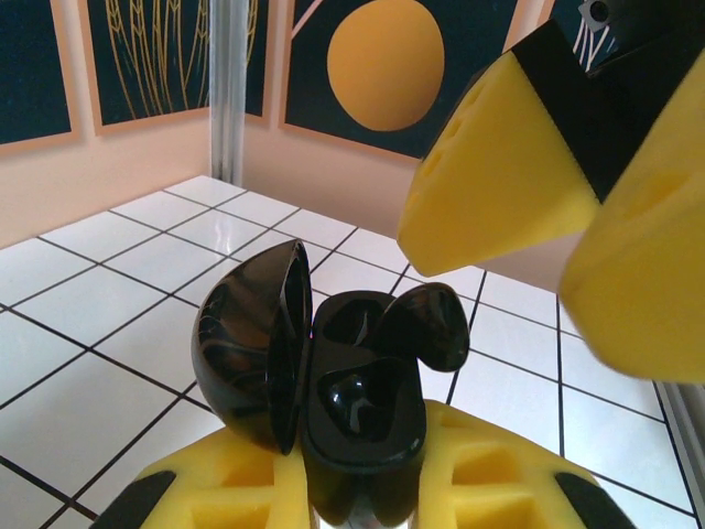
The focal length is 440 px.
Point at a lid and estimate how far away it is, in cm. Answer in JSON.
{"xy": [253, 322], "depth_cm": 7.5}
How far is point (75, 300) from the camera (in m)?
0.426
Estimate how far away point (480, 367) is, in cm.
44.2
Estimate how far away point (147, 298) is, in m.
0.448
